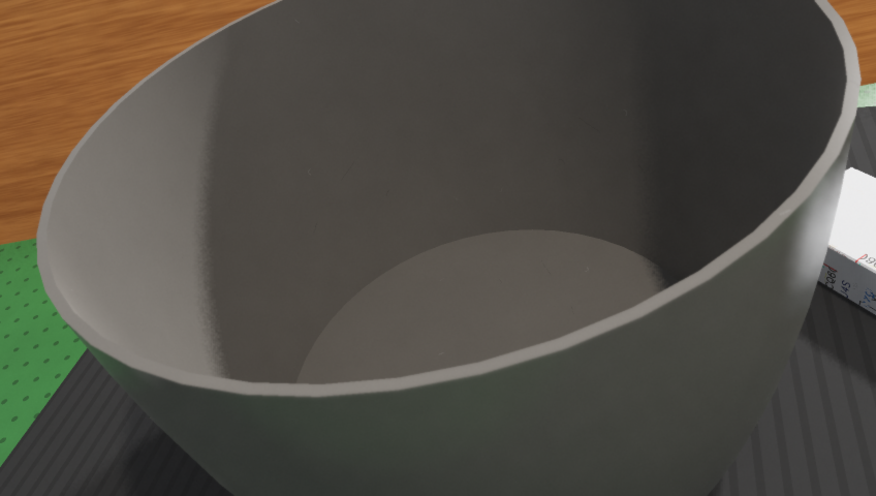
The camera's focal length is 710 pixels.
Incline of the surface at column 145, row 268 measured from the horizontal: 85 deg
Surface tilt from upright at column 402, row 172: 11 deg
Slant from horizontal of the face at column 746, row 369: 87 deg
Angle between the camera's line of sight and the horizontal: 39 deg
